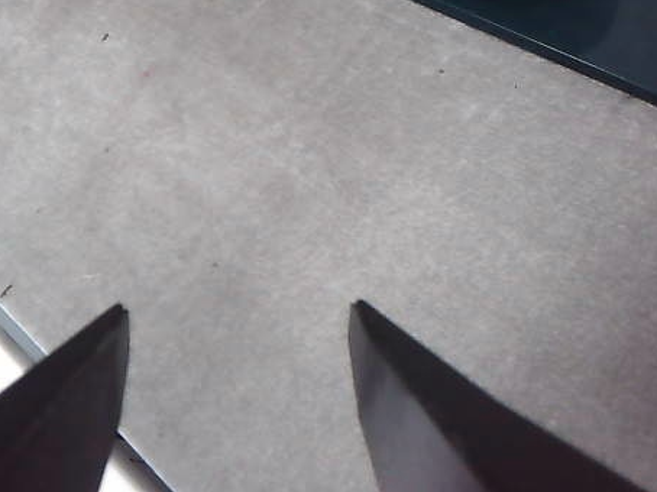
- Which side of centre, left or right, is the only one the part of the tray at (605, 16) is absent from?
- left
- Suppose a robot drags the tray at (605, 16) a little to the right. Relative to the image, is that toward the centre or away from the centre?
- away from the centre
